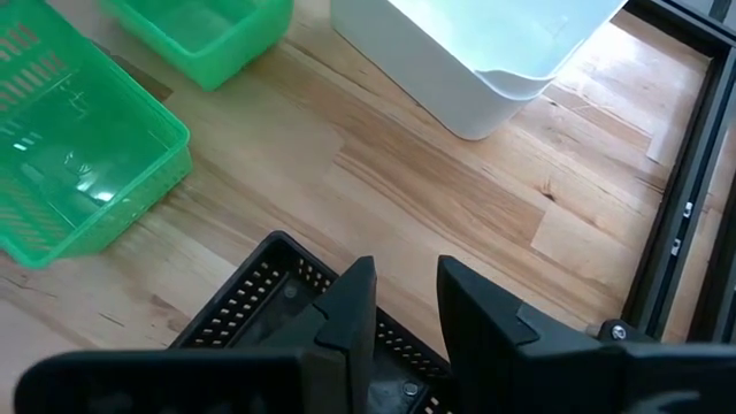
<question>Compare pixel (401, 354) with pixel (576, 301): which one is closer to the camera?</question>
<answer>pixel (401, 354)</answer>
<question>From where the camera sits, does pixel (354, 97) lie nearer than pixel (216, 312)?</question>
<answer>no</answer>
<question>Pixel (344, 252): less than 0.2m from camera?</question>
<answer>no</answer>
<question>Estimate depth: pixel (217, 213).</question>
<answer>approx. 0.276m</answer>
